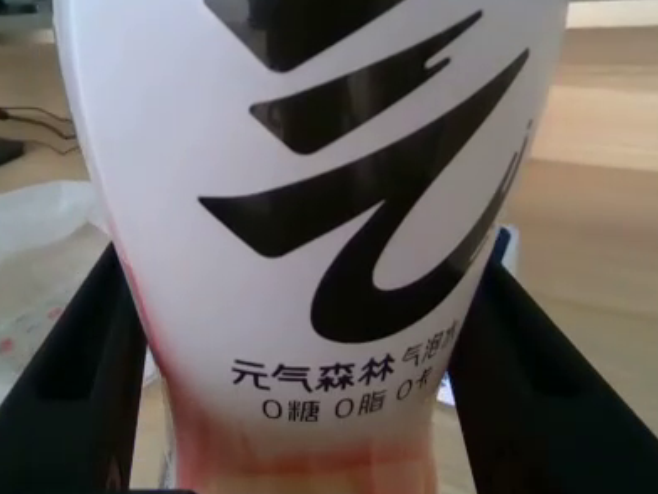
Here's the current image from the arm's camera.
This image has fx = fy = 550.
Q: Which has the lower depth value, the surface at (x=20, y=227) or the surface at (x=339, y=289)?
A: surface at (x=339, y=289)
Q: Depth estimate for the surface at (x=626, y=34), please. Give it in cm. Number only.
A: 46.5
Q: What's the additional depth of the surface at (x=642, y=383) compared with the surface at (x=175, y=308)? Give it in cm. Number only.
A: 24.8
